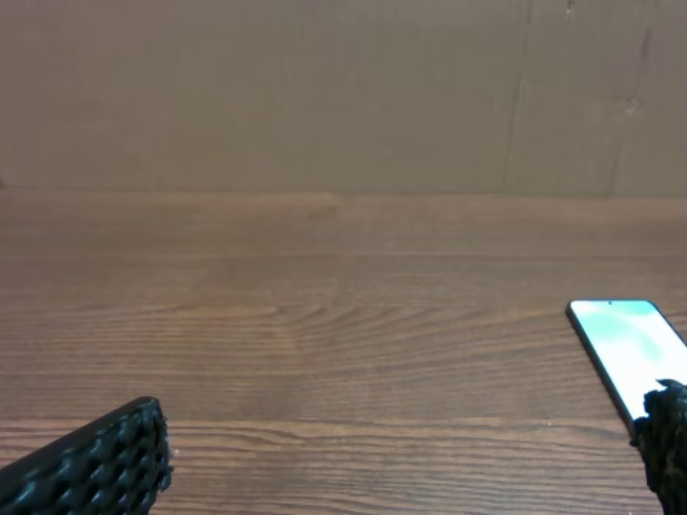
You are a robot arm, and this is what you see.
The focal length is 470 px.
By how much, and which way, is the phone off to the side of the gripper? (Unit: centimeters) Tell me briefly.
Should be 18.4 cm to the right.

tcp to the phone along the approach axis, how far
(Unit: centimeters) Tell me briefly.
Looks like 21.1 cm.

